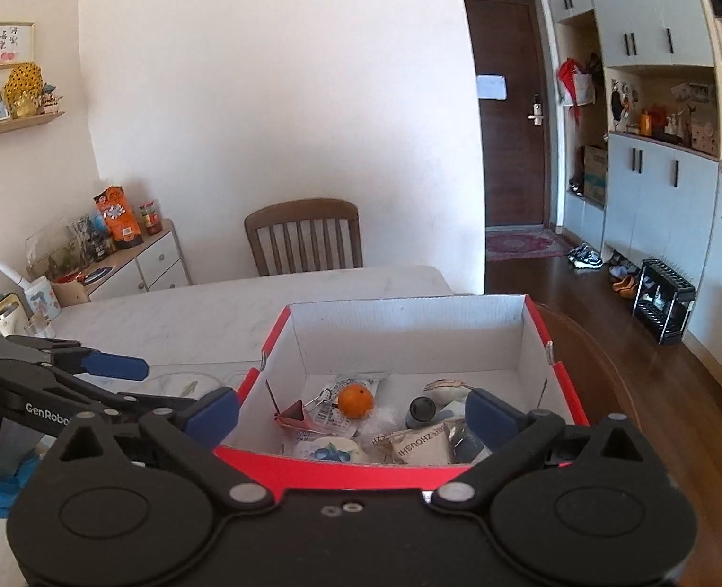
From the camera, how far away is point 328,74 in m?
1.095

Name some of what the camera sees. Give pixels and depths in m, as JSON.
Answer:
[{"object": "box", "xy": [536, 327], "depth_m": 0.316}, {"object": "crowded packets", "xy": [420, 448], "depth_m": 0.264}]

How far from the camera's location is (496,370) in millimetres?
411

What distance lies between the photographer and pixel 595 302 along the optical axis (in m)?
1.828

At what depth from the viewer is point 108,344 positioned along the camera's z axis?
599mm

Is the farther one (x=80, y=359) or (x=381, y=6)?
(x=381, y=6)

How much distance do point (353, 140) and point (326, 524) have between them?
1315 millimetres

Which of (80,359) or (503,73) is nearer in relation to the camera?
(80,359)

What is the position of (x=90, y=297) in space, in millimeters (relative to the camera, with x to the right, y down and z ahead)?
(-825, 2, 846)

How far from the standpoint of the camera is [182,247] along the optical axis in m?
1.418

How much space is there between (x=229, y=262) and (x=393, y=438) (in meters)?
1.330

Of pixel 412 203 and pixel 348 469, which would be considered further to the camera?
pixel 412 203

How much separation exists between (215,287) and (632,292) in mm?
2264

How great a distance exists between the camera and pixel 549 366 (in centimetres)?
27.6

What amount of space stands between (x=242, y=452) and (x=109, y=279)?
1040 mm

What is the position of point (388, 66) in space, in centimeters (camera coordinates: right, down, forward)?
(10.1, -81.7, 107.7)

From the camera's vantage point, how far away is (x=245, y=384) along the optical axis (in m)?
0.296

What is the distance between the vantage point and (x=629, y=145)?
1.584m
